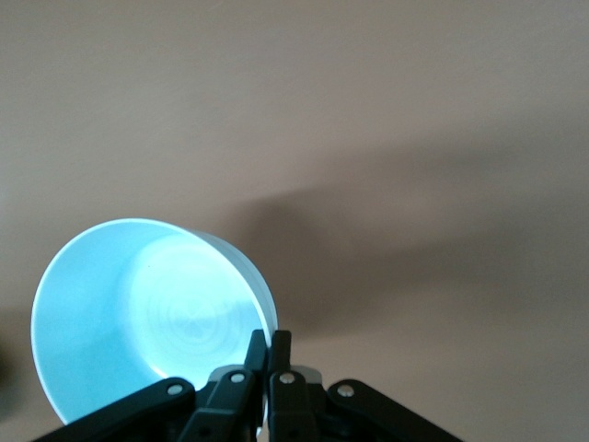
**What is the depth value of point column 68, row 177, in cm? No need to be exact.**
28 centimetres

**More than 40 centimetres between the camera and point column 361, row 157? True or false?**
false

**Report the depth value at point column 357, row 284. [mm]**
279 millimetres

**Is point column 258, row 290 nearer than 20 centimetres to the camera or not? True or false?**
true

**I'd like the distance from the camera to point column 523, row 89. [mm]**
235 millimetres

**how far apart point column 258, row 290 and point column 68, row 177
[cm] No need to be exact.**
21 centimetres

